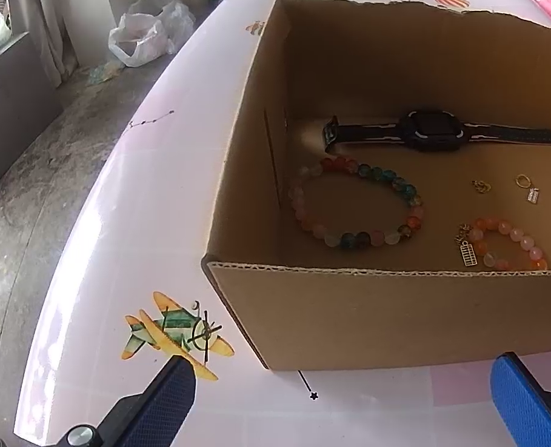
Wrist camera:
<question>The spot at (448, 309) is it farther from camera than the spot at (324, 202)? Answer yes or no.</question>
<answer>no</answer>
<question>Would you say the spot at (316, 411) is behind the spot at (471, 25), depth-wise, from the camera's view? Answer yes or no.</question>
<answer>no</answer>
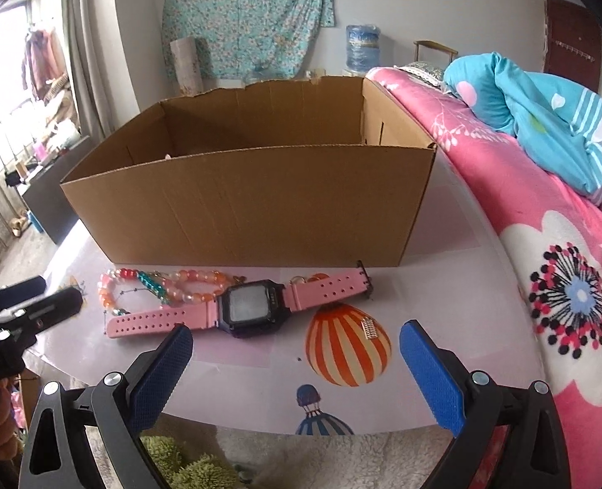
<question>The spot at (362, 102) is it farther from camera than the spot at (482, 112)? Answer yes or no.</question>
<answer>no</answer>
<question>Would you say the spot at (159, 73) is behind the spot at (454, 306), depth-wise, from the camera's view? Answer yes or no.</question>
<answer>yes</answer>
